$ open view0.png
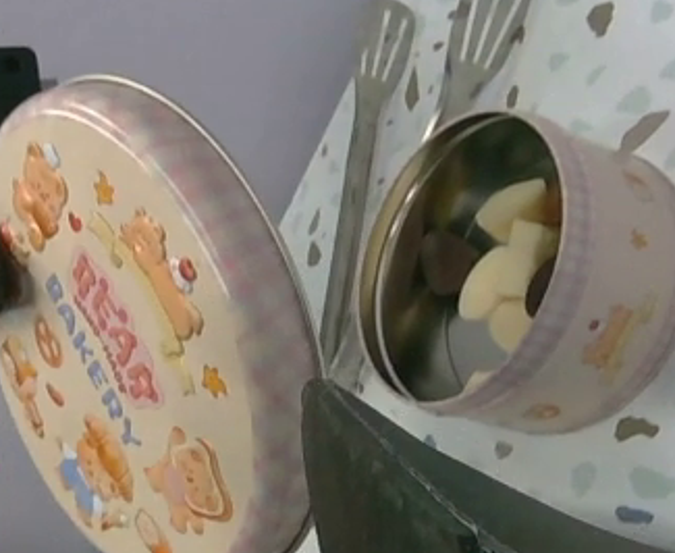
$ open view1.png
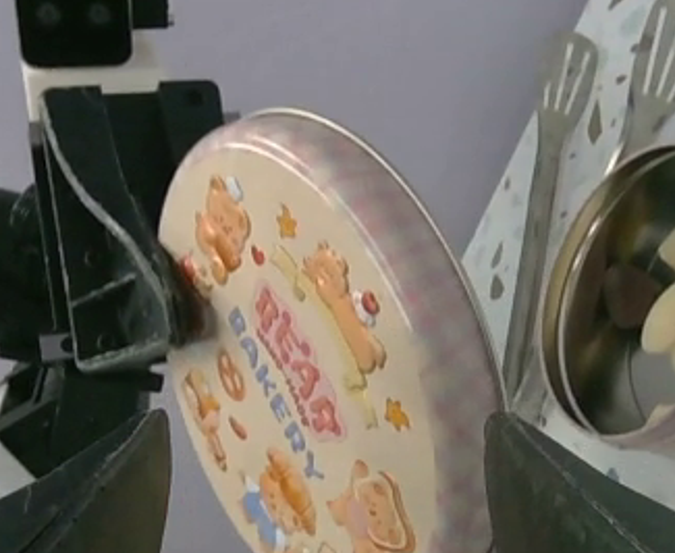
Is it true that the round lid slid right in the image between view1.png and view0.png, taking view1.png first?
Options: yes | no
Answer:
no
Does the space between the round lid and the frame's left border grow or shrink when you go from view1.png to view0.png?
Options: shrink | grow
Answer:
shrink
